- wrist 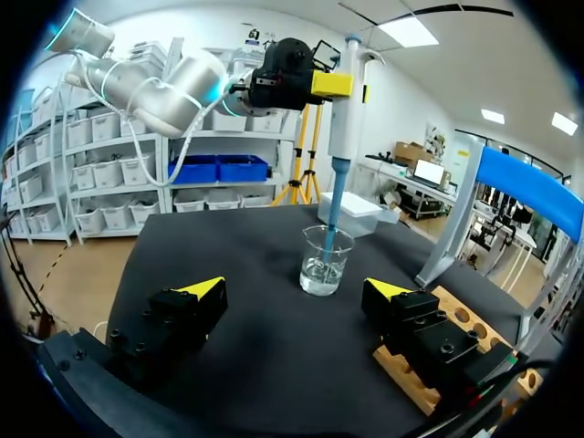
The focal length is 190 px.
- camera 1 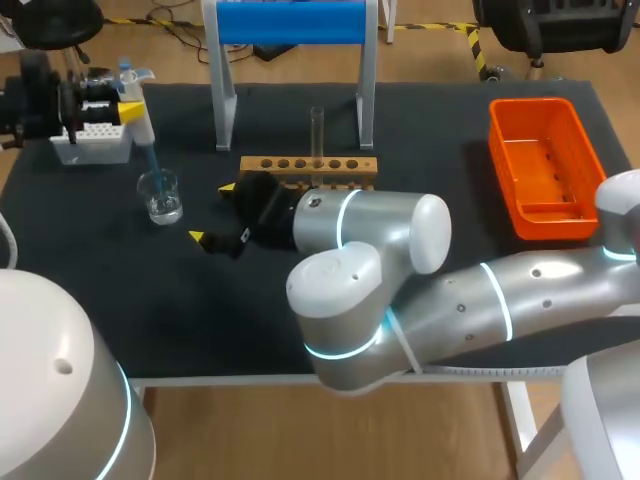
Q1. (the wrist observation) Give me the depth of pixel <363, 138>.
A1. 258.4 centimetres

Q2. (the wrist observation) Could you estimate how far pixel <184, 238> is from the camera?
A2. 33.2 centimetres

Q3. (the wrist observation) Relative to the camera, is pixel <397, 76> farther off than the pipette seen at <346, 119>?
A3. yes

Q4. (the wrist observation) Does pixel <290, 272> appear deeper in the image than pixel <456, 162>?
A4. no

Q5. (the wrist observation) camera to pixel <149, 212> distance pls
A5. 132.8 centimetres

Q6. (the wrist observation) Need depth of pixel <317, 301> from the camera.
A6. 24.1 centimetres

